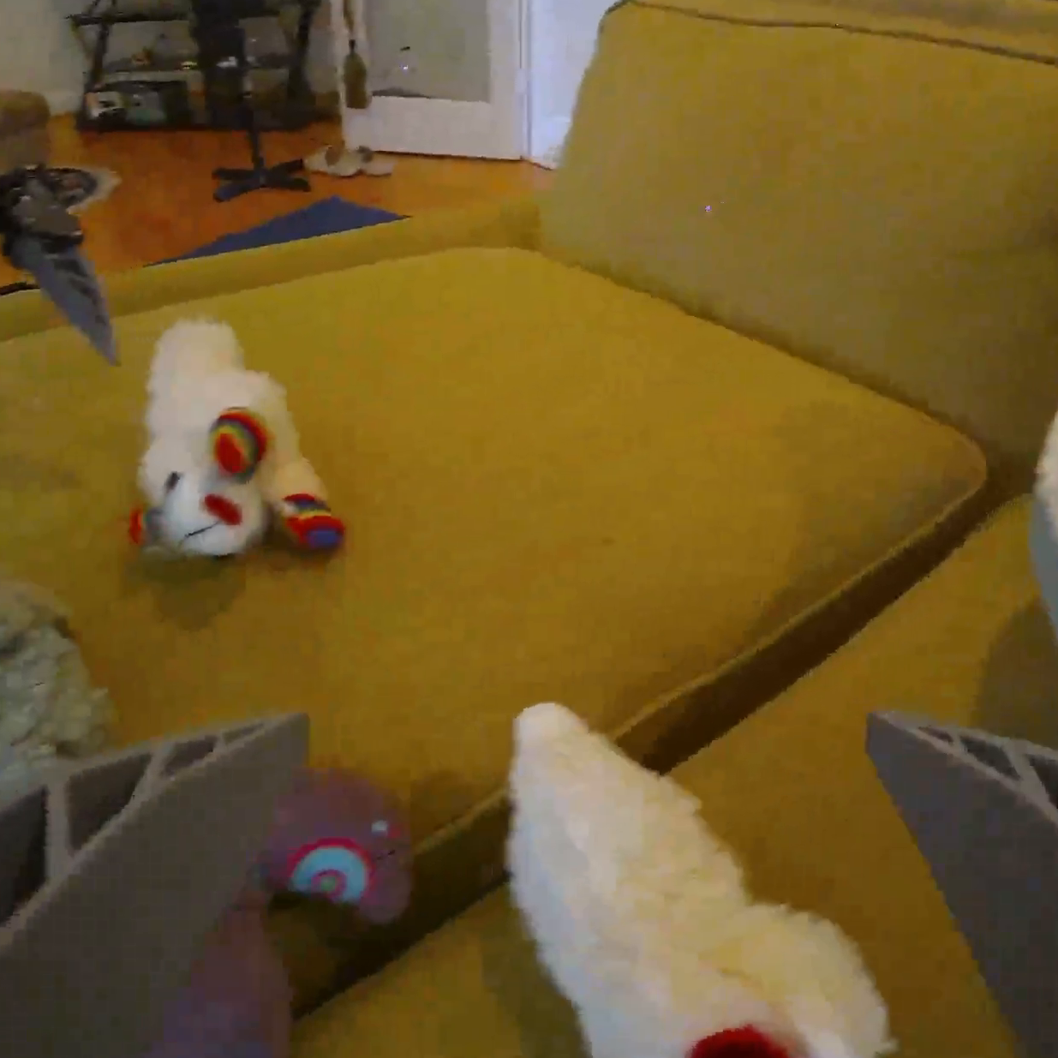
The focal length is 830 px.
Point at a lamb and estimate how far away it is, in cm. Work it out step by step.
Pixel: (671, 917)
Endpoints: (567, 1002), (811, 913)
Apparent size = √((811 - 567)² + (1002 - 913)²) = 260 px
Physical size ≈ 7.2 cm
Depth = focal length · physical size / apparent size = 830 · 7.2 / 260 = 23.0 cm
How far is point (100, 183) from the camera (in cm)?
322.1
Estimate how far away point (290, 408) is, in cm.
51.0
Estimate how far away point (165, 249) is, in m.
2.63
